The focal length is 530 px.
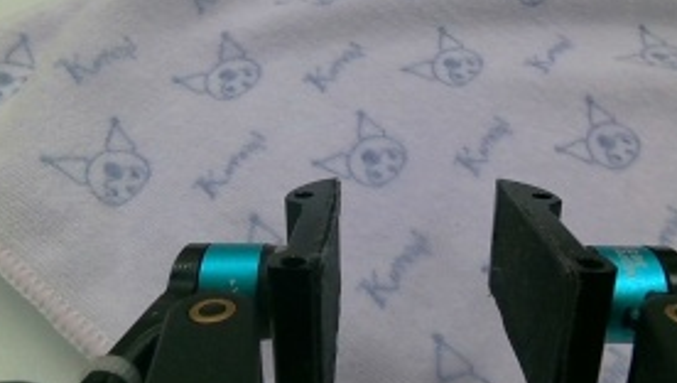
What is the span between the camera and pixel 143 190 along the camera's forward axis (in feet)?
0.543

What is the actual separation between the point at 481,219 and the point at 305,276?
4.14 inches

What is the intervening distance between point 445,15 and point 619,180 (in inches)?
3.54

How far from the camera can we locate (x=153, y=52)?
0.191 m

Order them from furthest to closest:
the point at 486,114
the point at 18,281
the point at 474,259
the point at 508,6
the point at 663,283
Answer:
the point at 508,6, the point at 486,114, the point at 474,259, the point at 18,281, the point at 663,283

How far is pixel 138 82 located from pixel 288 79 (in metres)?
0.050

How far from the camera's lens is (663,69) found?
0.670 feet

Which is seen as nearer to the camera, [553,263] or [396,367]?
[553,263]

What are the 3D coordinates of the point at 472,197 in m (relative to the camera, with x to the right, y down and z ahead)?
(0.043, 0.002, 0.171)

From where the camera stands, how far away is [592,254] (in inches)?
2.96

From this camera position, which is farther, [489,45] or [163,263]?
[489,45]

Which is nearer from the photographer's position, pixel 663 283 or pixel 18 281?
pixel 663 283

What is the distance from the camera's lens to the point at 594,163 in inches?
7.05

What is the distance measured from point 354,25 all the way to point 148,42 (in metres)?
0.074

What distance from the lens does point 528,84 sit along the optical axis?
0.650 ft

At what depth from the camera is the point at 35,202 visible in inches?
5.98

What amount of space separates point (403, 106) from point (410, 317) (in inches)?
3.05

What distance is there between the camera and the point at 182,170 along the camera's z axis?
0.170m

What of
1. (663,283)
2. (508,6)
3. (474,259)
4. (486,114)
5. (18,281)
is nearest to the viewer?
(663,283)

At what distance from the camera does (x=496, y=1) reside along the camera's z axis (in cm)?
21.2

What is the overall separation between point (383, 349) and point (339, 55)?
0.354ft

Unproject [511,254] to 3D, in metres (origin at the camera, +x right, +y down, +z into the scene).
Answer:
(0.031, 0.011, 0.094)

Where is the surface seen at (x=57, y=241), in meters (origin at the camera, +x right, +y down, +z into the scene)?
(-0.074, 0.013, 0.144)
